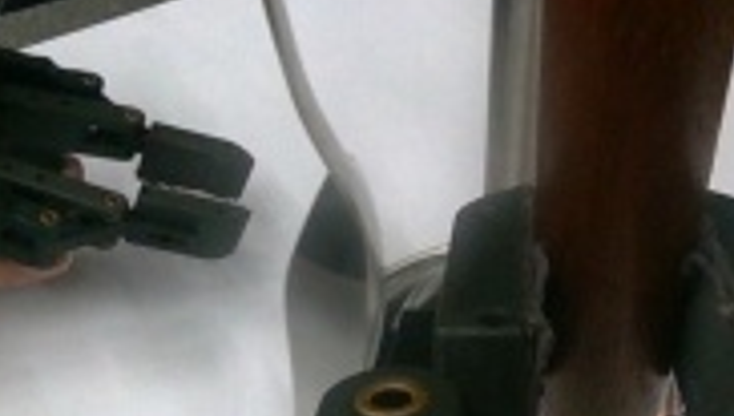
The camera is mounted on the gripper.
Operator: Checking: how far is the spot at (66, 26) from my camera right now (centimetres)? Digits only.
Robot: 140.4
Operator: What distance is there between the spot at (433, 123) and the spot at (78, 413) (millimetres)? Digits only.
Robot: 207
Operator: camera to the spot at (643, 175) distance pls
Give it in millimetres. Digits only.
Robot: 79
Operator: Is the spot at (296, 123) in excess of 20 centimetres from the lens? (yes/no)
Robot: yes
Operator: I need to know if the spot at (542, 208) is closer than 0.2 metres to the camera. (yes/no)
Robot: yes
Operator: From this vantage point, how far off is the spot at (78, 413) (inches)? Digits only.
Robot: 13.6
